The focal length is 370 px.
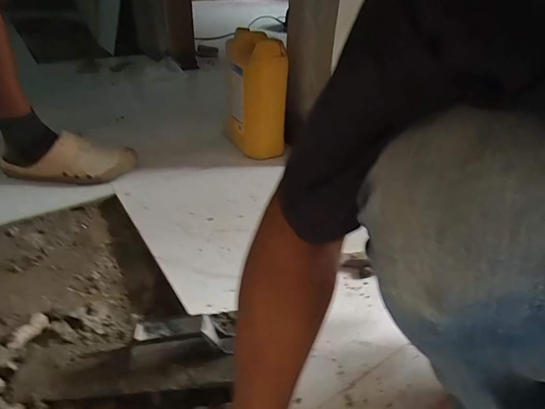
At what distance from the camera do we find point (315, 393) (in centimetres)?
45.5

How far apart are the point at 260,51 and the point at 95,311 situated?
614 millimetres

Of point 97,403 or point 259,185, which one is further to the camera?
point 259,185

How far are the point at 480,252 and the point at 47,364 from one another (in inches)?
21.78

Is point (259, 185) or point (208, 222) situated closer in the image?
point (208, 222)

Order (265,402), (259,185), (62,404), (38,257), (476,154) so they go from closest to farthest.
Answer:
1. (476,154)
2. (265,402)
3. (62,404)
4. (38,257)
5. (259,185)

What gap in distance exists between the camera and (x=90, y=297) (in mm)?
622

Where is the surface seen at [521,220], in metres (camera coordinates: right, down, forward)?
(0.101, 0.006, 0.149)

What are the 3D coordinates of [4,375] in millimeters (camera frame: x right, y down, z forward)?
(-358, 228, 493)

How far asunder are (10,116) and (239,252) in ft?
1.866

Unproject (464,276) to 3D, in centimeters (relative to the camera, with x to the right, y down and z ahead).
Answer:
(8.7, 3.2, 16.6)

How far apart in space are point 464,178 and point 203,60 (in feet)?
6.078

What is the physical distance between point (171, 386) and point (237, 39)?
0.782 metres

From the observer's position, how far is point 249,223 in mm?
731

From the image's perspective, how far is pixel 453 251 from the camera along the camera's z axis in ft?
0.538

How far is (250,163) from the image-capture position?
38.53 inches

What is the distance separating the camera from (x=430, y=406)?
44.5 centimetres

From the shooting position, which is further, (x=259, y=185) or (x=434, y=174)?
(x=259, y=185)

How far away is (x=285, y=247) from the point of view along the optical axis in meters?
0.283

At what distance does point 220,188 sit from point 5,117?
46.6 centimetres

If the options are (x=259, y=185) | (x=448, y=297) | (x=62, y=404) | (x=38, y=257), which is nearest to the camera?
(x=448, y=297)

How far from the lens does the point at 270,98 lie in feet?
2.893

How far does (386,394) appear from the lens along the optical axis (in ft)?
1.511
